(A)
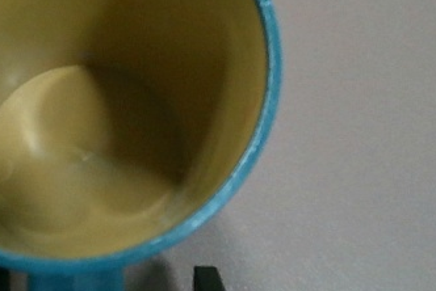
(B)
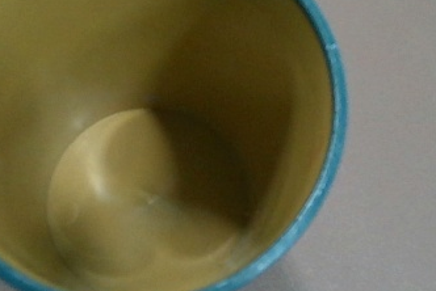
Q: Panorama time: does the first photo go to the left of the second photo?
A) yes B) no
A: B) no
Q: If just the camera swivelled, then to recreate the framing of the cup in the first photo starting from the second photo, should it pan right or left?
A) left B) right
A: B) right
